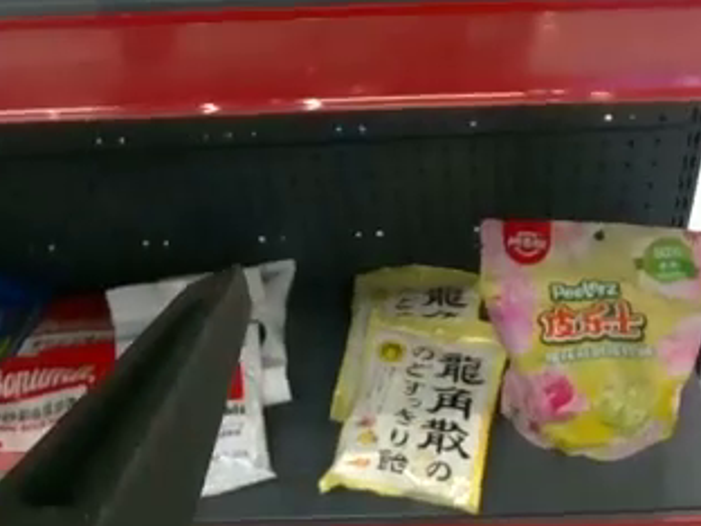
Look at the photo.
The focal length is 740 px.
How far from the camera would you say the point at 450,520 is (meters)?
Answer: 0.565
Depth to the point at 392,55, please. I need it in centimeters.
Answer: 29.5
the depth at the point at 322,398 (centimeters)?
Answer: 67.8
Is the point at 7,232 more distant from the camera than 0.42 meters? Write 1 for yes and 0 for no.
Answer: 1
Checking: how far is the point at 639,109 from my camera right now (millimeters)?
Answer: 652
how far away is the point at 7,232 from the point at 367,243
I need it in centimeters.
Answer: 35.8
